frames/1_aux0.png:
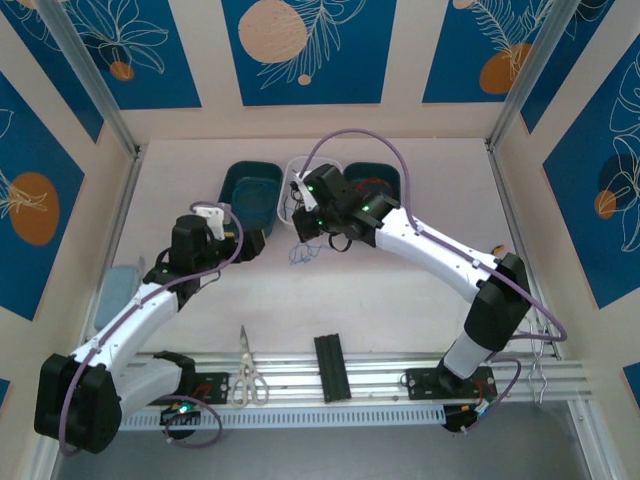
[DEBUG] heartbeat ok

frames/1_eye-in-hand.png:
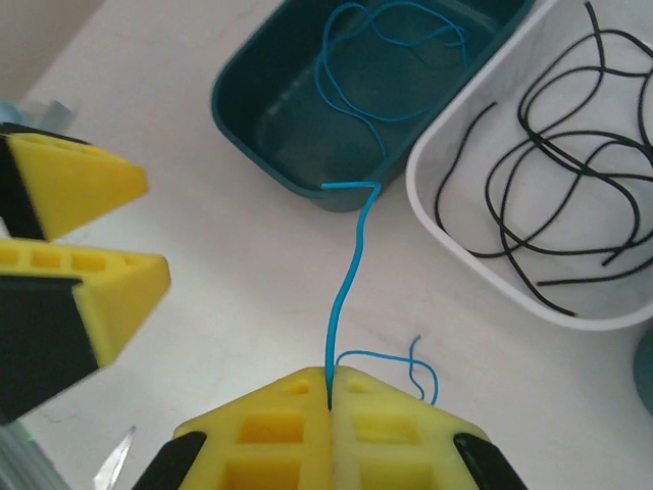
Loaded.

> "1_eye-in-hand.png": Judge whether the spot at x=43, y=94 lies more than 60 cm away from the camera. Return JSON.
{"answer": false}
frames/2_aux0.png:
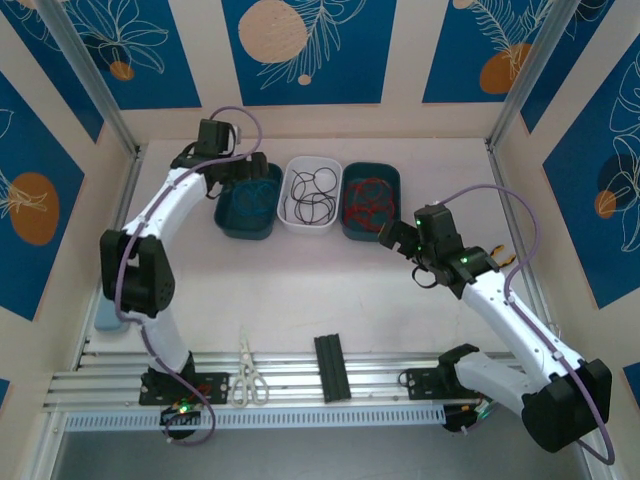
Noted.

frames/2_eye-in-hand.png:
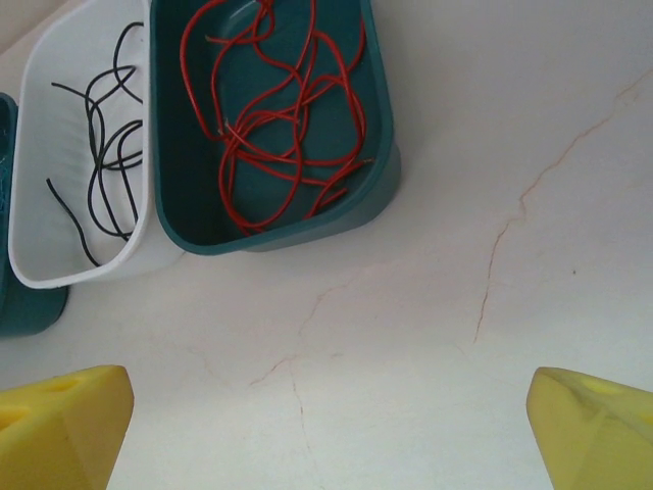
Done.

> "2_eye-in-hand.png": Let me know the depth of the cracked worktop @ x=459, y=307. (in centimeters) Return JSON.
{"answer_cm": 23.6}
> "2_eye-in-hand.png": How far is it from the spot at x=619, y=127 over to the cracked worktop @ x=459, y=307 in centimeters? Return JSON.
{"answer_cm": 13.1}
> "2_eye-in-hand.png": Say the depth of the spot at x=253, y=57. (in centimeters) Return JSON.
{"answer_cm": 33.2}
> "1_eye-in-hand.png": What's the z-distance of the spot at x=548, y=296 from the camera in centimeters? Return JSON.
{"answer_cm": 27.5}
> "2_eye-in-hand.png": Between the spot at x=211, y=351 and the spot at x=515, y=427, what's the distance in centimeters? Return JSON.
{"answer_cm": 21.1}
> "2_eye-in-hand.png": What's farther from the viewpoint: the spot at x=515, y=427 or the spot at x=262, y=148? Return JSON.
{"answer": "spot at x=262, y=148"}
